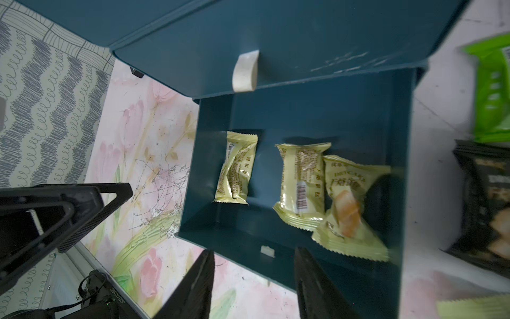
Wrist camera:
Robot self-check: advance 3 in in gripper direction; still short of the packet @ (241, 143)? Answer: Yes.
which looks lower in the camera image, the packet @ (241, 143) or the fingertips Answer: The fingertips.
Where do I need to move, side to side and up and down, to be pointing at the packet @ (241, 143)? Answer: Left by 0.6 in and up by 0.1 in.
